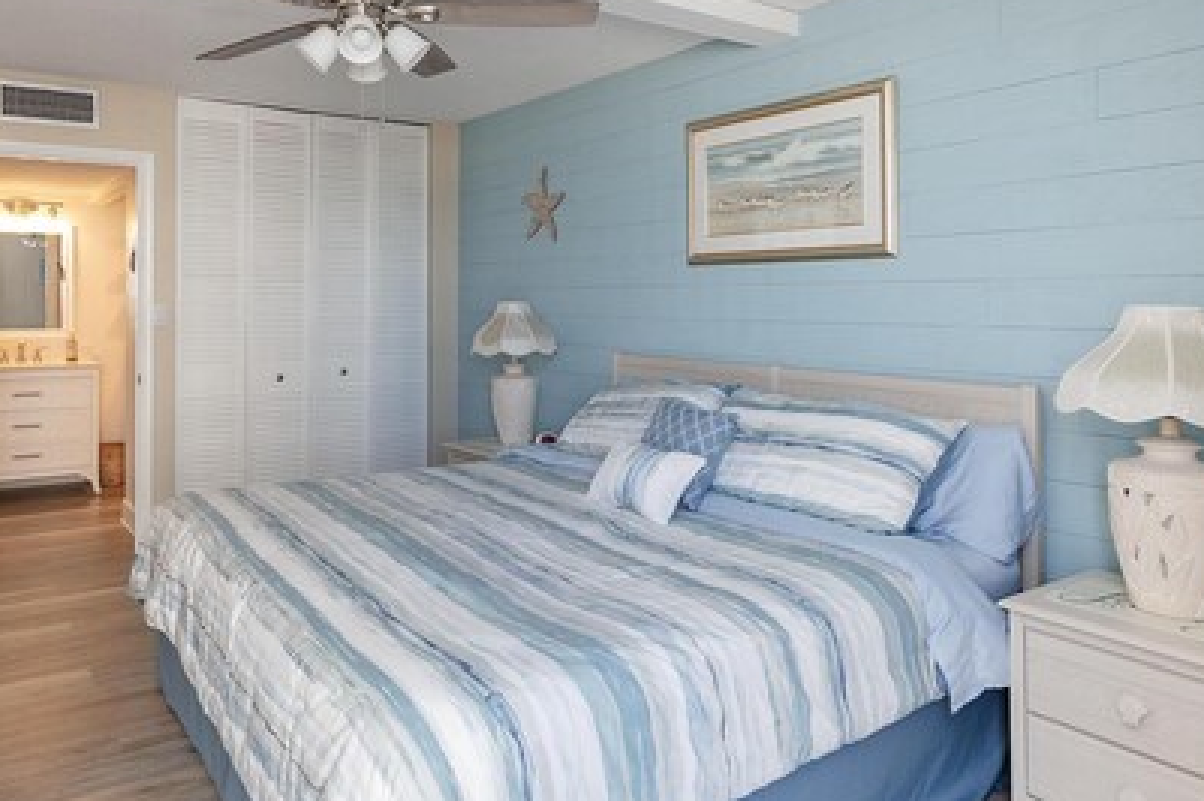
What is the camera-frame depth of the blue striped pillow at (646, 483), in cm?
293.6
